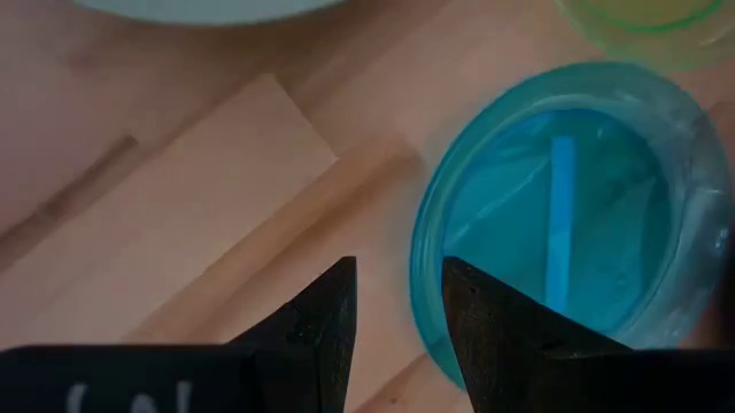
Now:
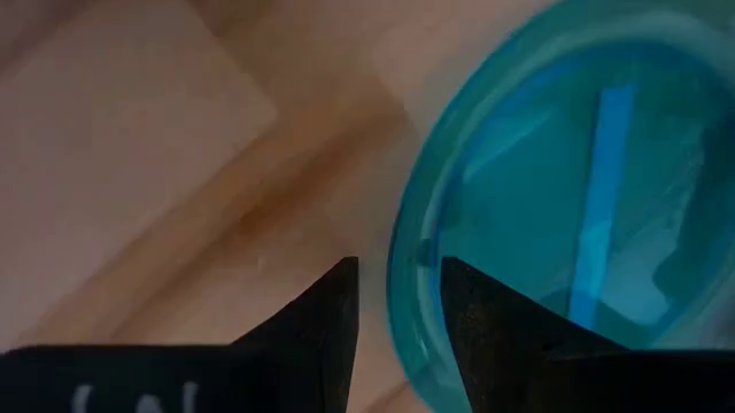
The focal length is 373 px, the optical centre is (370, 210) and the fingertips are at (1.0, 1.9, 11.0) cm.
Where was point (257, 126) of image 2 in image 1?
[321, 167]
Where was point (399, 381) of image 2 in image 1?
[418, 354]
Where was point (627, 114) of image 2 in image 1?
[573, 154]
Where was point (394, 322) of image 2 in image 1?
[414, 304]
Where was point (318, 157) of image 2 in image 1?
[361, 186]
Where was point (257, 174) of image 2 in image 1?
[320, 199]
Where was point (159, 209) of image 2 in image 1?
[255, 222]
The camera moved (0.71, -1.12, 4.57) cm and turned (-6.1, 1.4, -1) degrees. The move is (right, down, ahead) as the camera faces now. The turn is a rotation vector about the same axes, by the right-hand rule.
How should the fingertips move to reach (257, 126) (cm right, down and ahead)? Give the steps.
Match in image 1: (321, 167)
Lens distortion: small
Without the rotation = (321, 167) rotated by (6.1, -1.4, 1) degrees = (312, 125)
Disparity in x = 312 - 257 = 55 px
Pixels from centre = 312 - 370 = -58 px
Depth = (focal length * move right - pixels from centre * move ahead) / disparity = (373 * 0.71 - (-58) * 4.57) / 55 = (264.83 - (-265.06)) / 55 = 529.89 / 55 = 9.6 cm
Right of the camera = (x - centre x) * depth / focal length = (257 - 370) * 9.6 / 373 = -2.9 cm
Down from the camera = (y - centre y) * depth / focal length = (126 - 210) * 9.6 / 373 = -2.2 cm
Offset = (right, down, depth) - fingertips = (-2.9, -2.2, 9.6) - (1.0, 1.9, 11.0) = (-3.9, -4.1, -1.4) cm
Would the fingertips close on that exact spot? no
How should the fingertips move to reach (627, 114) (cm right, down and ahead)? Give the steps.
Match in image 1: (573, 154)
Lens distortion: small
Without the rotation = (573, 154) rotated by (6.1, -1.4, 1) degrees = (567, 117)
Disparity in x = 567 - 627 = -60 px
Pixels from centre = 567 - 370 = 197 px
Depth = (focal length * move right - pixels from centre * move ahead) / disparity = (373 * 0.71 - 197 * 4.57) / (-60) = (264.83 - 900.29) / (-60) = -635.46 / (-60) = 10.6 cm
Right of the camera = (x - centre x) * depth / focal length = (627 - 370) * 10.6 / 373 = 7.3 cm
Down from the camera = (y - centre y) * depth / focal length = (114 - 210) * 10.6 / 373 = -2.7 cm
Offset = (right, down, depth) - fingertips = (7.3, -2.7, 10.6) - (1.0, 1.9, 11.0) = (6.3, -4.6, -0.4) cm
Would the fingertips close on that exact spot? no
